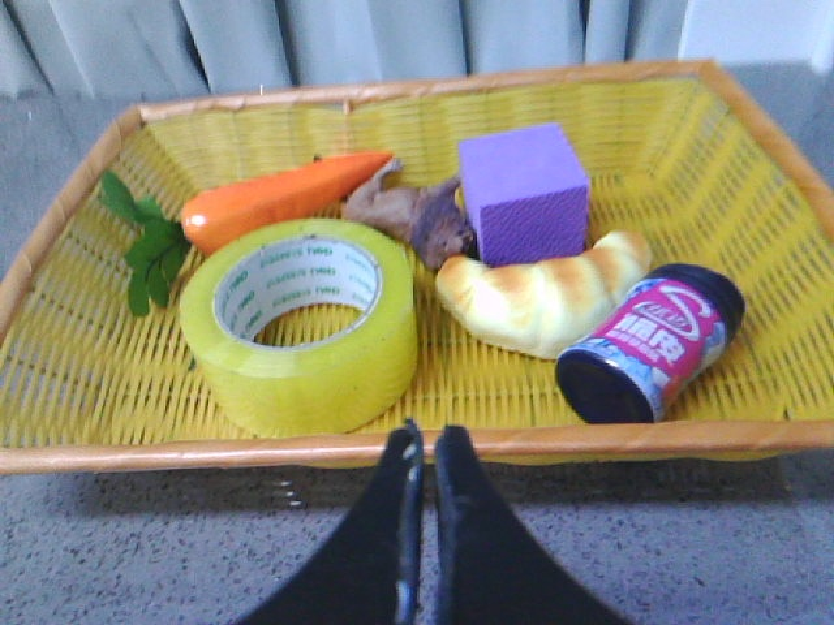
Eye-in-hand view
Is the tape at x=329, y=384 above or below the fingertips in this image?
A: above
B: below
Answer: A
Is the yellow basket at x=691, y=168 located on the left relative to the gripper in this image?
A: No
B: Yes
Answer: A
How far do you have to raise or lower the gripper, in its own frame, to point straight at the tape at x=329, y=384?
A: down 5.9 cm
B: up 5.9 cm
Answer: A
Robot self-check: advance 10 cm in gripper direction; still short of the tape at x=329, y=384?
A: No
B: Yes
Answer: B
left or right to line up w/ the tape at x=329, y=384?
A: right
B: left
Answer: B
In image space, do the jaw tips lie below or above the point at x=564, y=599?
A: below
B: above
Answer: B
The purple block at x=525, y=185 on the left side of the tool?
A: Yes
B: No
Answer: B
